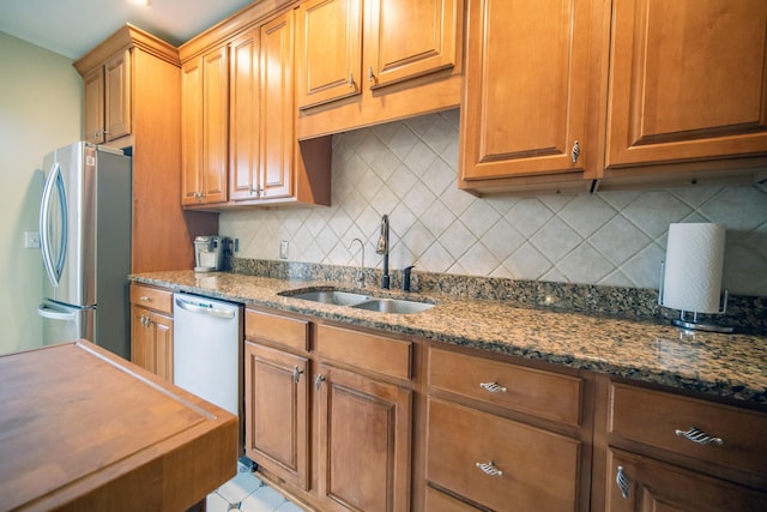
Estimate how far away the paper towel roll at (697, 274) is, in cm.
104.6
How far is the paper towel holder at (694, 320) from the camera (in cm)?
111.7
